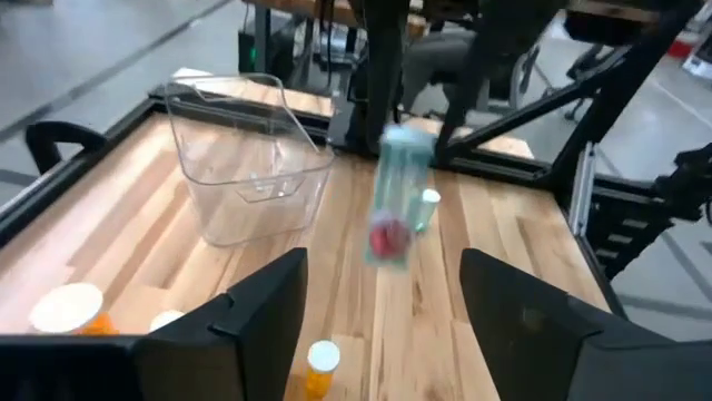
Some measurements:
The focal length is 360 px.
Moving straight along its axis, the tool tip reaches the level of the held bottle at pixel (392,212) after 66 millimeters.
